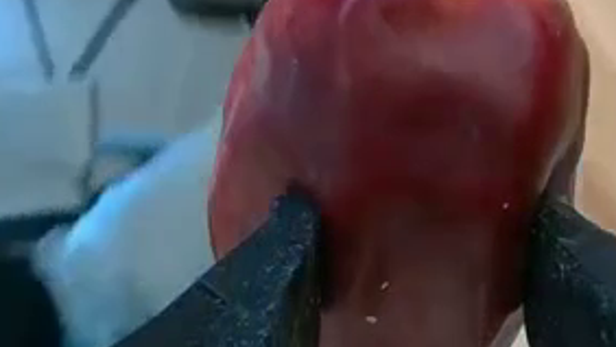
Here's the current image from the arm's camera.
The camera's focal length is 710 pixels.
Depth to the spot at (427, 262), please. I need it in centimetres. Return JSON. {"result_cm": 9.8}
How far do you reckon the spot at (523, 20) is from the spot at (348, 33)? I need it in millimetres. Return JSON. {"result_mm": 23}
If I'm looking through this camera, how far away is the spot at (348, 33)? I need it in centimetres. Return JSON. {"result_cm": 9.2}
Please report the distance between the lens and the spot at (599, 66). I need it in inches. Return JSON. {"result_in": 10.8}
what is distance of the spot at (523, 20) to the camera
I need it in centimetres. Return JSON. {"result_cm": 9.1}
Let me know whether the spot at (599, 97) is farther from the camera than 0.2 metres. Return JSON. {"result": true}
